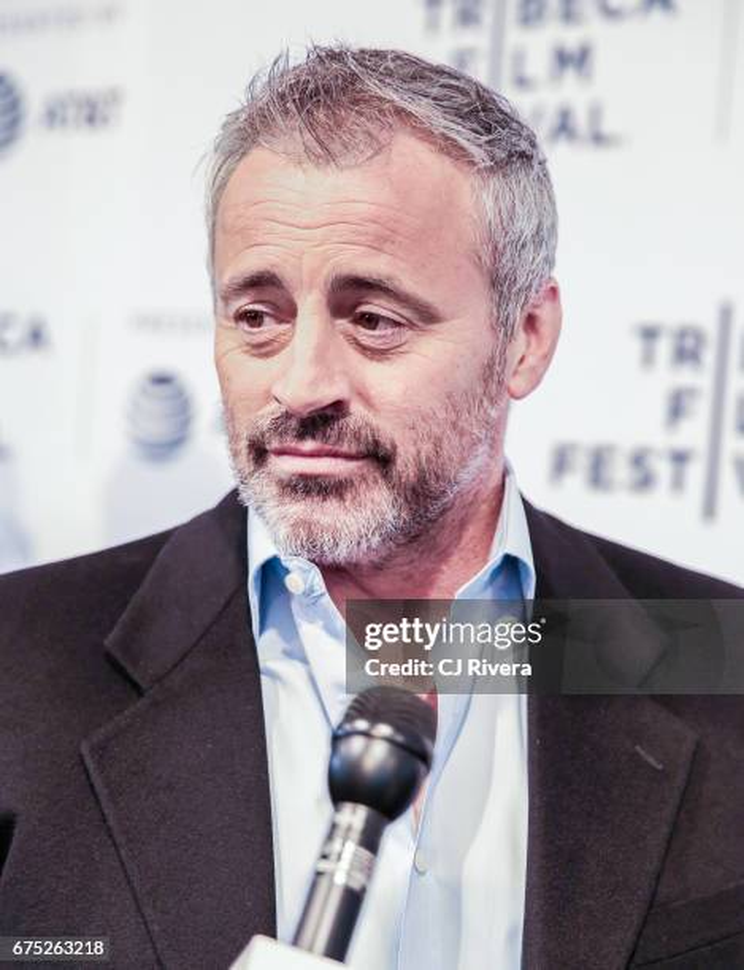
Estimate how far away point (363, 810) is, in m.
1.106
